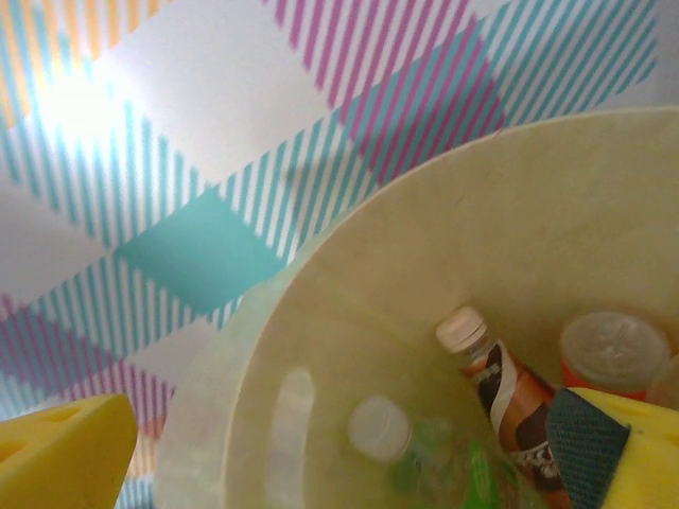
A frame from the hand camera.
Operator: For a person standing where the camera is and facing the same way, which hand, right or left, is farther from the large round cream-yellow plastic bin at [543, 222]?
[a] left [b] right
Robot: [a] left
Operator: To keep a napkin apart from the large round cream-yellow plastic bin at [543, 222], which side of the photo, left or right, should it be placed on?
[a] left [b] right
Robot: [a] left
